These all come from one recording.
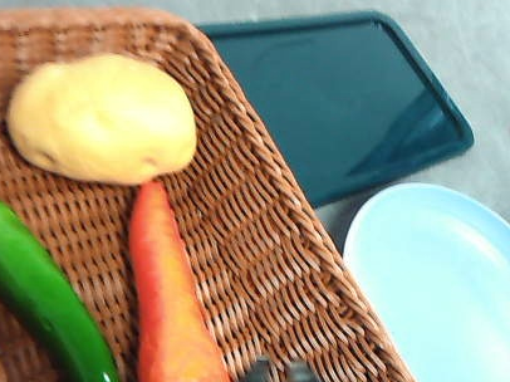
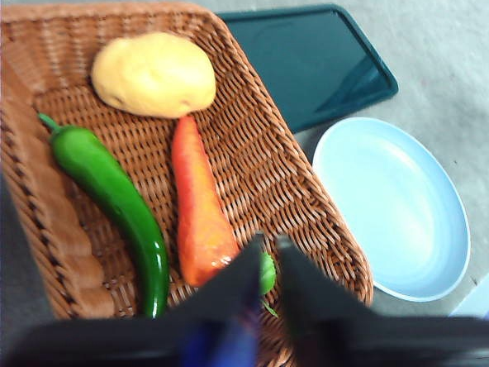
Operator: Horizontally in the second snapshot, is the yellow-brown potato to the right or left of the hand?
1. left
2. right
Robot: 1. left
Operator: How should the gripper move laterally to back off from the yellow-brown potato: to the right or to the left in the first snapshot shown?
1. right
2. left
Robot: 1. right
